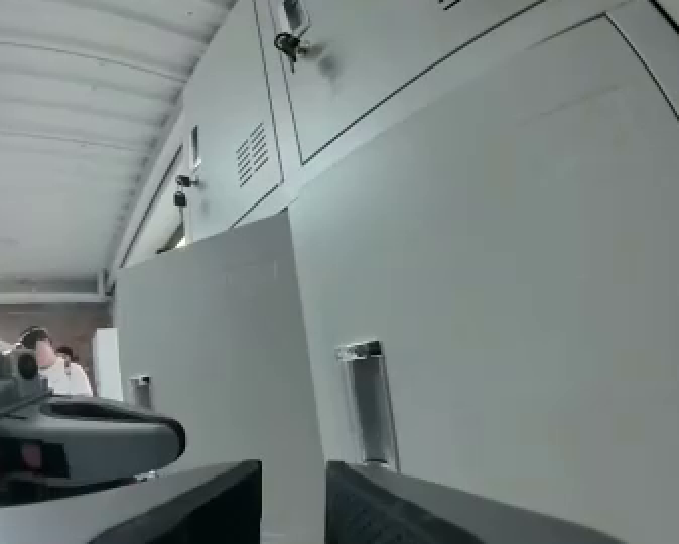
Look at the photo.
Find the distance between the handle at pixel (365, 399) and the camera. 21.5 cm
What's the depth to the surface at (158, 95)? 164.0 cm
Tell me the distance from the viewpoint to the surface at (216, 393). 28.1 cm
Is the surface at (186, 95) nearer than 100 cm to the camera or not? yes
